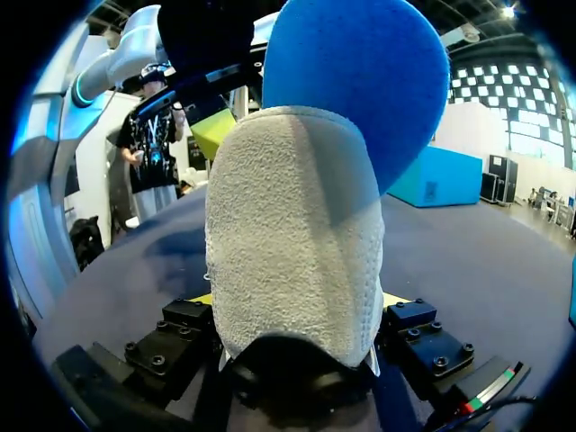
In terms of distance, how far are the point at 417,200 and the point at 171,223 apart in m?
0.53

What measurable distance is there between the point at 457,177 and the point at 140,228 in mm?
759

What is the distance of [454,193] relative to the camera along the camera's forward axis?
0.36 metres

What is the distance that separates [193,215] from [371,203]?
403 mm

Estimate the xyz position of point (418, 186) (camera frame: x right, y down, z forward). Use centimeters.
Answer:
(25.7, -7.5, 35.2)

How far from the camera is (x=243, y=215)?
0.189 feet

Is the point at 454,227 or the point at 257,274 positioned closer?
the point at 257,274

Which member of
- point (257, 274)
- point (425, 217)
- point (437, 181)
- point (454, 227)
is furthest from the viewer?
point (437, 181)

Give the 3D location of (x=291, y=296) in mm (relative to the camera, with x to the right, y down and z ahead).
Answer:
(-3, 22, 53)

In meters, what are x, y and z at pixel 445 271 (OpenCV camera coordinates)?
(0.159, 0.055, 0.158)

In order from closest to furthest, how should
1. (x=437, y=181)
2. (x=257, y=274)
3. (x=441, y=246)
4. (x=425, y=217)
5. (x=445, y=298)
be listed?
(x=257, y=274) < (x=445, y=298) < (x=441, y=246) < (x=425, y=217) < (x=437, y=181)

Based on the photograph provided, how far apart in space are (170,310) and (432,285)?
203 mm

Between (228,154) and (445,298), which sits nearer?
(228,154)

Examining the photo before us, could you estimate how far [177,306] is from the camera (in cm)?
6.9

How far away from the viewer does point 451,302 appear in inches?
4.58

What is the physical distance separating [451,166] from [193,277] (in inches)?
21.22

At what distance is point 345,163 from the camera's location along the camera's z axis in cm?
5.7

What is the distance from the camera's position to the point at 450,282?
0.461 ft

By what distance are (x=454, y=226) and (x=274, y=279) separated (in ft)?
1.16

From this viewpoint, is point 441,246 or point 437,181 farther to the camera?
point 437,181

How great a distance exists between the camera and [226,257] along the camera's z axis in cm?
5.9

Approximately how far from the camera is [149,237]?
26.5 centimetres

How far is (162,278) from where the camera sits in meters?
0.16
